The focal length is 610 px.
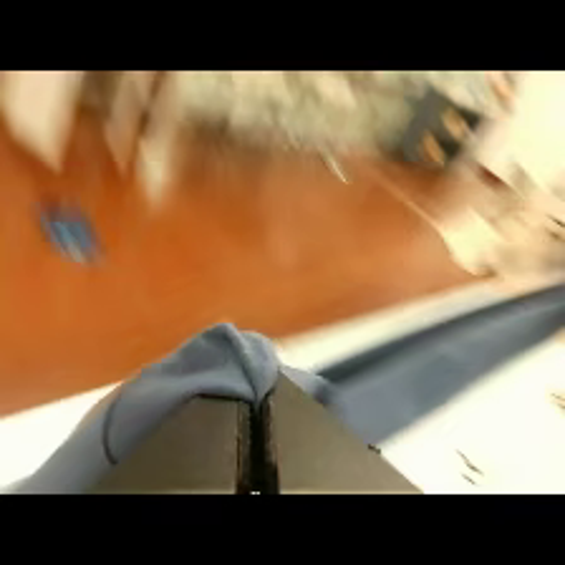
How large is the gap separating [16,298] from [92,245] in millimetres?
243

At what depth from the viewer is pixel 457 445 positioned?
3.848ft

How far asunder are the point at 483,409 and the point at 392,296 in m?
0.407

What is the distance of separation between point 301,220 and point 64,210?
0.723 metres

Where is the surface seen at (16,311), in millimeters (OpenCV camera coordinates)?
(-390, 30, 956)

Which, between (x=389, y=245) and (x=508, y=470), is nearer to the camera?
(x=508, y=470)

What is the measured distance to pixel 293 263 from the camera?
151.5 cm

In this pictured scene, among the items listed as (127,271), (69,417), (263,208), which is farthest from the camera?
(263,208)

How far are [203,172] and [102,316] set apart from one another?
0.762 meters

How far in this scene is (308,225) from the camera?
174.5 centimetres

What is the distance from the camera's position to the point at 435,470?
108.1 centimetres

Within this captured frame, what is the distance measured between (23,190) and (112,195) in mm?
205

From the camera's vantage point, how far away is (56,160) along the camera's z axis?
1.385 m

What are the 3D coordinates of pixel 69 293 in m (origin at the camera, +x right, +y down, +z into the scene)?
(-0.335, 0.003, 1.048)

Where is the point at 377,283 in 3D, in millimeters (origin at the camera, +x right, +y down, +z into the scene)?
(307, -23, 1635)

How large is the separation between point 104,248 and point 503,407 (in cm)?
93.7

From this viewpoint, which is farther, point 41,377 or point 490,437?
point 490,437

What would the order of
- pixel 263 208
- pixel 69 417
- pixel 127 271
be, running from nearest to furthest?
pixel 69 417 < pixel 127 271 < pixel 263 208

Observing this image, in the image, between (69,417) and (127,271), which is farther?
(127,271)

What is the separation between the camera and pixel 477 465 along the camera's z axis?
3.768 ft

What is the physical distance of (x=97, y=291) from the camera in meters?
1.087

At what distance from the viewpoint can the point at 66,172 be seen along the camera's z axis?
4.421ft

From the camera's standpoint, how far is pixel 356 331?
1.386m
